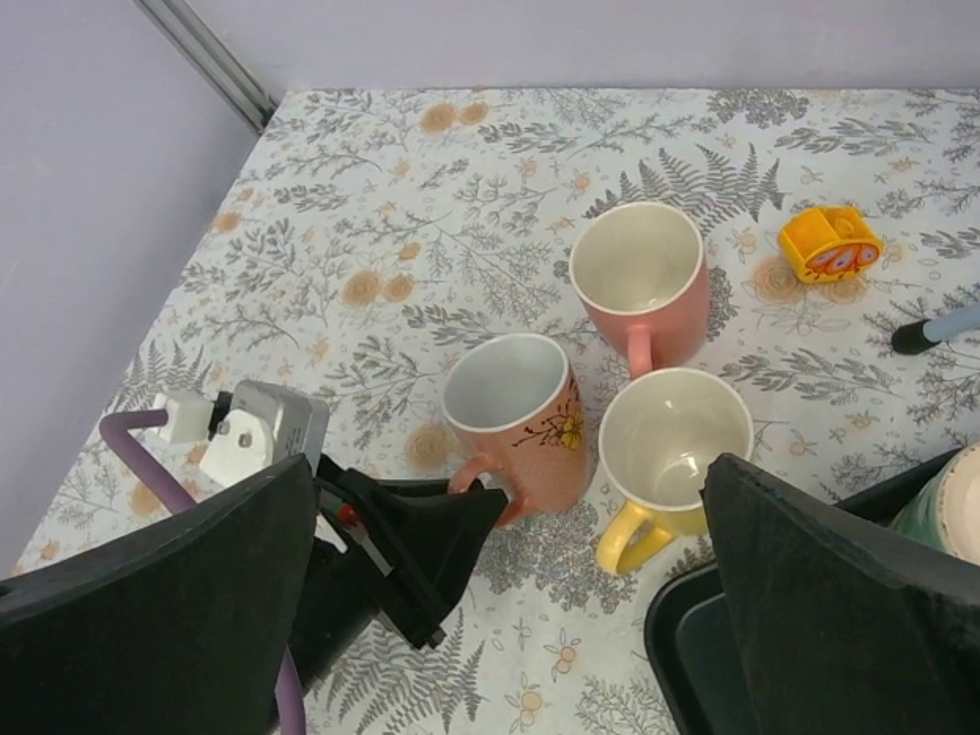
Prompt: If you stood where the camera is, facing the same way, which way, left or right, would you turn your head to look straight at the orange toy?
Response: right

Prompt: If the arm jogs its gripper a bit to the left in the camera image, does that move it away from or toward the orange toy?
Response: away from

